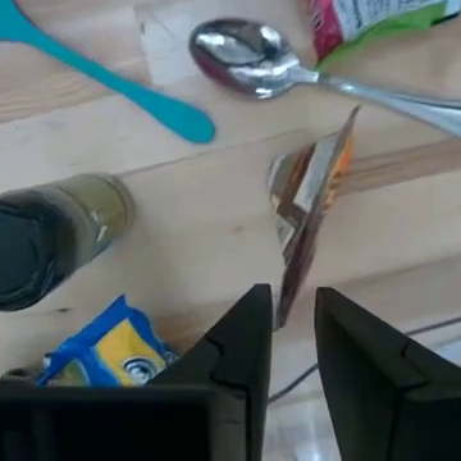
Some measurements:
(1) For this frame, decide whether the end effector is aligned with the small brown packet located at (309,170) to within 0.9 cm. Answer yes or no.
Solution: no
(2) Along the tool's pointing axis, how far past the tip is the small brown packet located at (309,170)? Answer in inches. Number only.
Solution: 4.3
